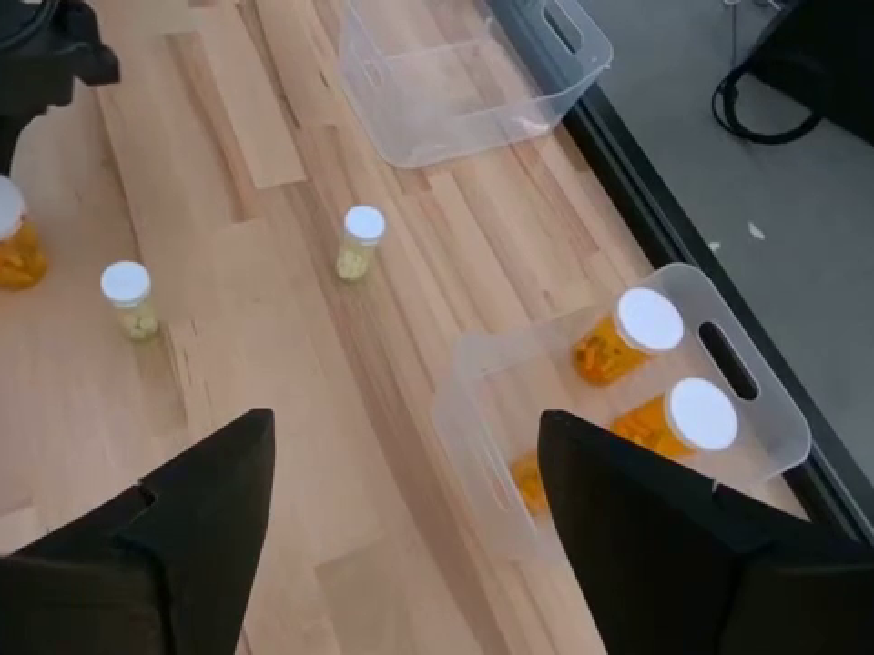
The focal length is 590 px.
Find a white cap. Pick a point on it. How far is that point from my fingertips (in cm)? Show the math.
Where the fingertips would meet: at (416, 434), depth ≈ 10.9 cm
White cap: at (700, 410), depth ≈ 35.5 cm
Ahead = object depth - fingertip depth = 35.5 - 10.9 = 24.6 cm
Right of the fingertips ≈ 19.5 cm
Down from the fingertips ≈ 2.8 cm
Total distance = √(ahead² + right² + down²) = √(24.6² + 19.5² + 2.8²) = 31.5 cm
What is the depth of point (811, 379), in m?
1.584
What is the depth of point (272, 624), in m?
0.330
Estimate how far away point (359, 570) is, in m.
0.351
